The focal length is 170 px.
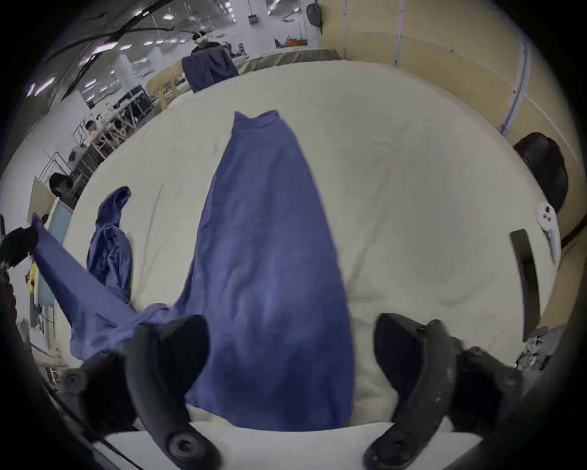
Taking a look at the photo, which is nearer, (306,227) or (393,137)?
(306,227)

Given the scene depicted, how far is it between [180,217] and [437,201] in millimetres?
304

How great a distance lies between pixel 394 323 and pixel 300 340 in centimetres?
6.9

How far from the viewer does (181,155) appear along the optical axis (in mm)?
256

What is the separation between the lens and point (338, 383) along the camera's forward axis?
3.73 inches

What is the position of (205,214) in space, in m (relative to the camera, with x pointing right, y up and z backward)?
(-0.098, 0.024, -0.176)

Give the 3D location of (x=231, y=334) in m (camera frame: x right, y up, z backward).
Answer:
(-0.050, -0.081, -0.121)

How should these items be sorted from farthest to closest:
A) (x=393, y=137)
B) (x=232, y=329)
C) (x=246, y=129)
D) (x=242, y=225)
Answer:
(x=246, y=129) > (x=393, y=137) > (x=242, y=225) > (x=232, y=329)

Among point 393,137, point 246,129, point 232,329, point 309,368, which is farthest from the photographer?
point 246,129

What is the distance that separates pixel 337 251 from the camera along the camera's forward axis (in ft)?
0.464

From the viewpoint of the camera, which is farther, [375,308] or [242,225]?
[242,225]

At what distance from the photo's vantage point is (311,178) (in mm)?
179

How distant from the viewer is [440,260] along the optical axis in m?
0.122

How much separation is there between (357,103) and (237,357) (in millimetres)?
419

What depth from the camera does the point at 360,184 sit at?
0.553 ft

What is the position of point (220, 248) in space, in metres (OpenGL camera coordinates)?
(-0.070, -0.012, -0.156)

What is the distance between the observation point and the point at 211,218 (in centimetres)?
17.3

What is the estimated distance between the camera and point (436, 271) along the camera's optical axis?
118 millimetres

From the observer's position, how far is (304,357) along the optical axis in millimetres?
108

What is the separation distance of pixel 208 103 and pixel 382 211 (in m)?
0.565

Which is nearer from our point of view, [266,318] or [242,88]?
[266,318]

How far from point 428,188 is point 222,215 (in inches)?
9.16

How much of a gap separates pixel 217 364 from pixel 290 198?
0.168 metres
